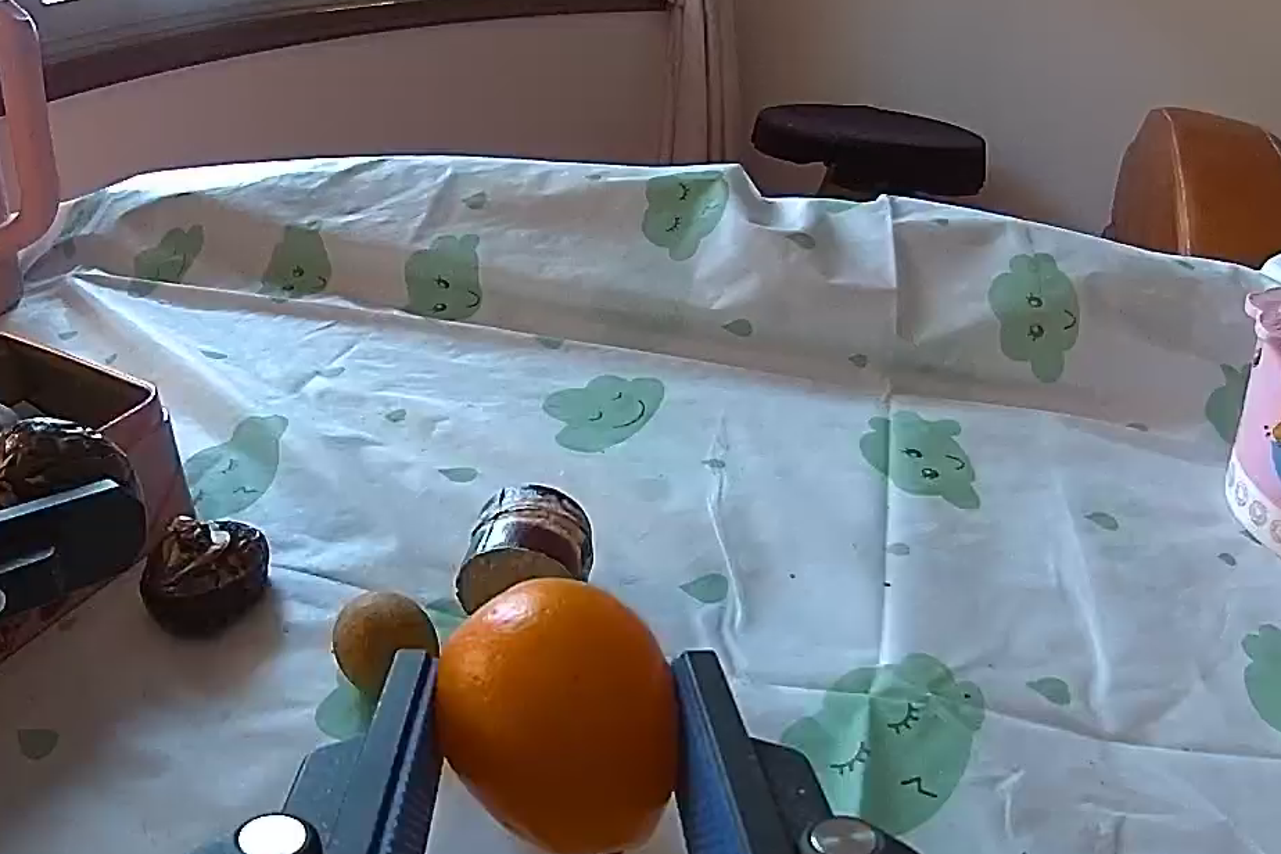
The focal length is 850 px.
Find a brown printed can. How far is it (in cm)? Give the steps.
Pixel: (526, 535)
Endpoints: (465, 557), (588, 521)
Size in pixels = sqrt((588 - 465)**2 + (557 - 521)**2) = 128 px
Real size ~ 3.5 cm
Distance from the camera = focal length * real size / size in pixels = 850 * 3.5 / 128 = 23.2 cm
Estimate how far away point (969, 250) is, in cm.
35.7
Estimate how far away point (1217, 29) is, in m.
1.475
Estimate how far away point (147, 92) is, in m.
1.174
